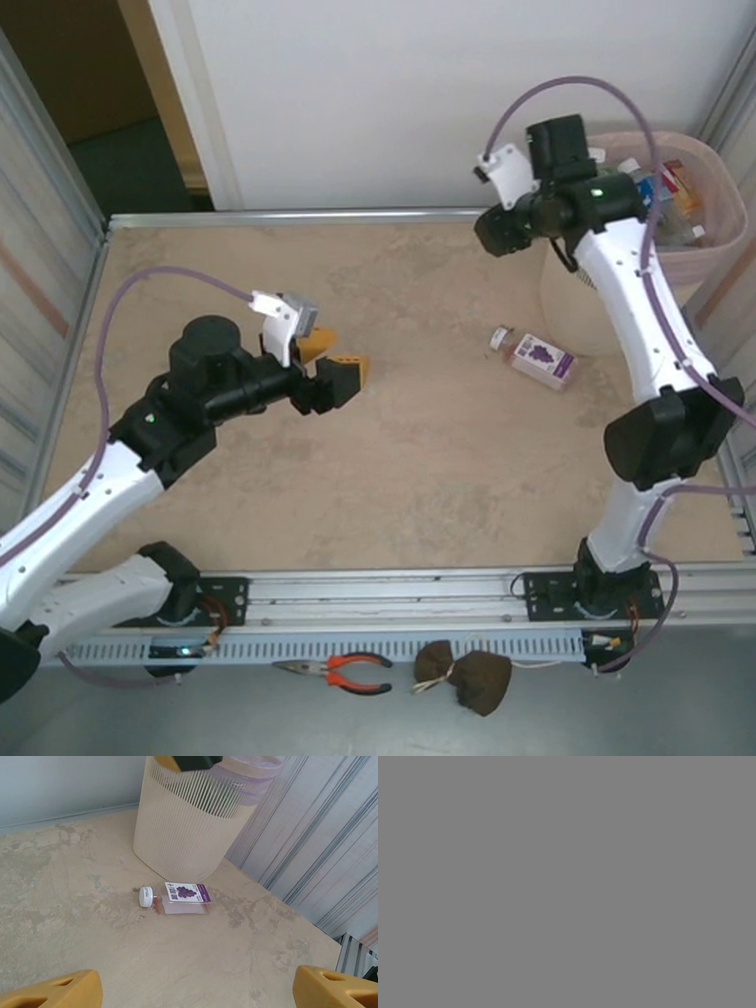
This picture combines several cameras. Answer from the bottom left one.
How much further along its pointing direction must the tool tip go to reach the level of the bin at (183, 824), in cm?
41 centimetres
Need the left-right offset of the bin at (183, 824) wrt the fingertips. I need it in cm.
2 centimetres to the left
